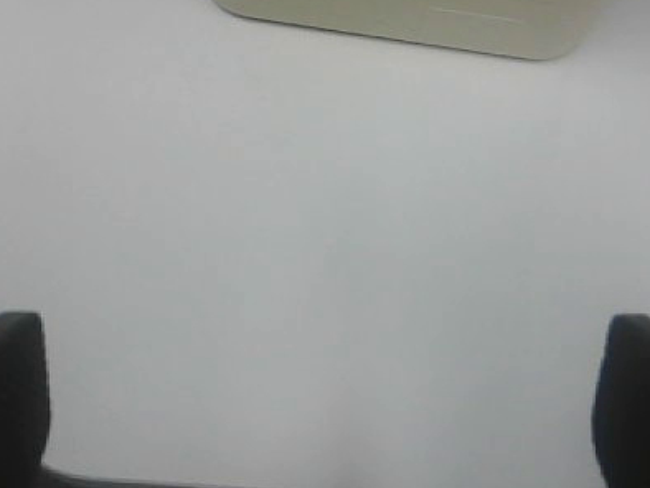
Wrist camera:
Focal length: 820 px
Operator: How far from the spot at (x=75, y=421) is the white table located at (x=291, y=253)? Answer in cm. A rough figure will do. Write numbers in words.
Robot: Twelve centimetres.
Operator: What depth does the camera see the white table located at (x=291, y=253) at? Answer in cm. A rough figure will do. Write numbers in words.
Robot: Thirty-nine centimetres.
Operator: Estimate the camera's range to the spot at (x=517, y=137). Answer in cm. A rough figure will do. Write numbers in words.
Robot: Forty-three centimetres.
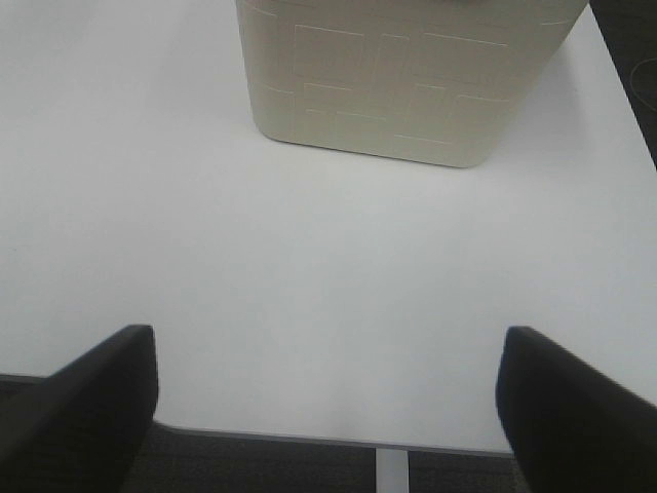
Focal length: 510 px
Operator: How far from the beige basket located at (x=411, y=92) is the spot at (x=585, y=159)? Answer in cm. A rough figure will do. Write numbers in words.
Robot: Twenty-one centimetres.
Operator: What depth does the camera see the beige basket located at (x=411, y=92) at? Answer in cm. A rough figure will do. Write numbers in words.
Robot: Thirty-eight centimetres.
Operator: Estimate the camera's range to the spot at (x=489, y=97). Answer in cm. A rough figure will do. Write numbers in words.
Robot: Thirty-eight centimetres.
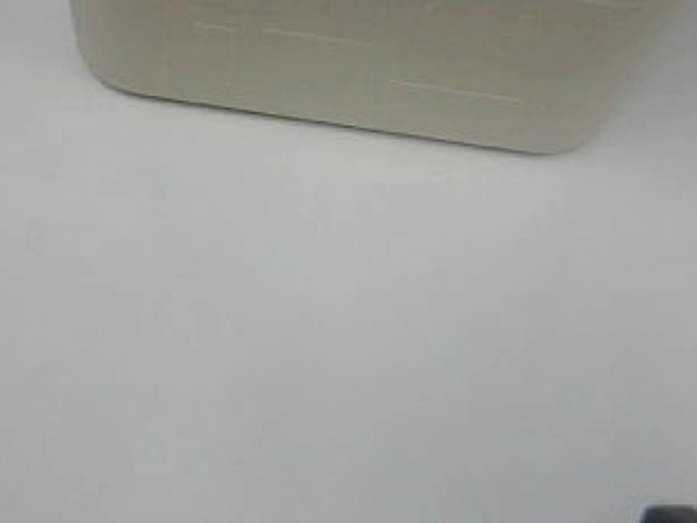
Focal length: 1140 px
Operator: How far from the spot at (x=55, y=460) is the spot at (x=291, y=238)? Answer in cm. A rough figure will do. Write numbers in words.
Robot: Twelve centimetres.
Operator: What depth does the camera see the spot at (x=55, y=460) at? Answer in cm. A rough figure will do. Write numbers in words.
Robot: Thirty-seven centimetres.
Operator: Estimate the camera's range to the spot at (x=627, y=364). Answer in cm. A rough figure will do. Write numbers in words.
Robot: Forty-two centimetres.
